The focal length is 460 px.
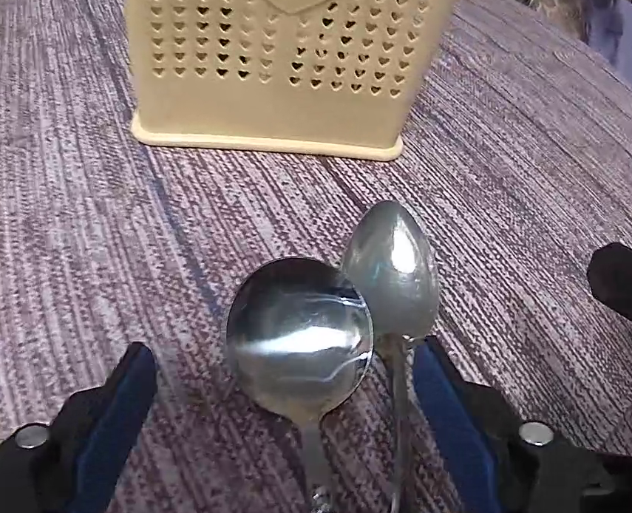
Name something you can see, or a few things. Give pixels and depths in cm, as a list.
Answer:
- round-bowled spoon [299, 342]: 12.5 cm
- round table [76, 204]: 16.3 cm
- slimmer oval spoon [392, 274]: 14.9 cm

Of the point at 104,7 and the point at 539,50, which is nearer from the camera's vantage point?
the point at 104,7

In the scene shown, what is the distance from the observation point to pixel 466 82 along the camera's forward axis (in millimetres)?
287

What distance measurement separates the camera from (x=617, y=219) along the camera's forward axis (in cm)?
22.5

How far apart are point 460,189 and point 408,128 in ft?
0.157

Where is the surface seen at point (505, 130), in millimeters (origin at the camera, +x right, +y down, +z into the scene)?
(119, -76, 257)

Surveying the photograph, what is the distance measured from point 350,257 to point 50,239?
0.366ft

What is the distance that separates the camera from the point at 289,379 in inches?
4.91

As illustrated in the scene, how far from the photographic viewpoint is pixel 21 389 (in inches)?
4.51

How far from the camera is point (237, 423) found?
12.6 centimetres

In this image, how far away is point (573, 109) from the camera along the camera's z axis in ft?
0.997

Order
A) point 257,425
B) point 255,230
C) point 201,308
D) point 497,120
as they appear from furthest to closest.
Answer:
point 497,120 > point 255,230 > point 201,308 > point 257,425

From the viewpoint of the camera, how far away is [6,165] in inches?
6.62

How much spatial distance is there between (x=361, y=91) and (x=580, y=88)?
283mm

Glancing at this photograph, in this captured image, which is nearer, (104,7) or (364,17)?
(364,17)

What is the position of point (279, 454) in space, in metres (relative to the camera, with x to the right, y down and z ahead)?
(-0.010, 0.057, 0.122)

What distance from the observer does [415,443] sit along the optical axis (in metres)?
0.131

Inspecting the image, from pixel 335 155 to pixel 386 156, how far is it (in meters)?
0.025
